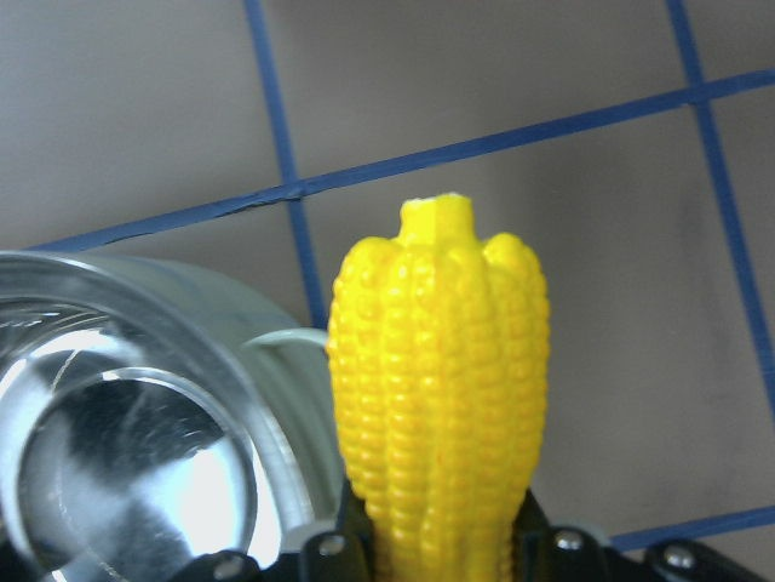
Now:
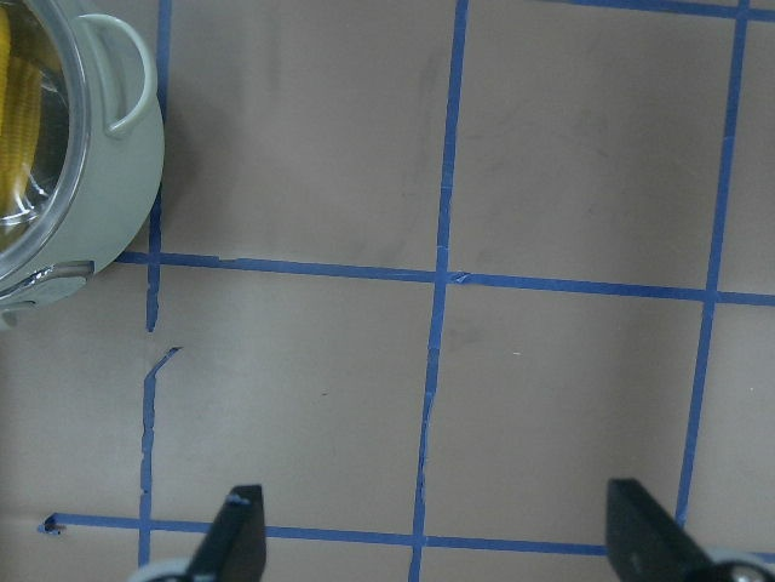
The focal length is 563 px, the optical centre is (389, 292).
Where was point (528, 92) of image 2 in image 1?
out of view
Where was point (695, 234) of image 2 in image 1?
out of view
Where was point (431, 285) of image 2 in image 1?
out of view
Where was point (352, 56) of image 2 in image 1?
[574, 230]
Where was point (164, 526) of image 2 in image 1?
out of view
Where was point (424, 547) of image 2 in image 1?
out of view
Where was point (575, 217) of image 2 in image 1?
out of view
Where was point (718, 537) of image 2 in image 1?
out of view
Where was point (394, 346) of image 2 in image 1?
out of view
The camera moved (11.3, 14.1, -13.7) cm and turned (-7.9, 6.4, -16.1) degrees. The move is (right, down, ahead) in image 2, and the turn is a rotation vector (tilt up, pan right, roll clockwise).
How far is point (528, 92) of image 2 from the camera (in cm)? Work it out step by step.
In image 1: out of view, so can't triangulate
Depth by eye ~ 47.1 cm
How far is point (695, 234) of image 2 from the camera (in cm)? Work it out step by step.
In image 1: out of view, so can't triangulate
Depth by eye ~ 48.6 cm
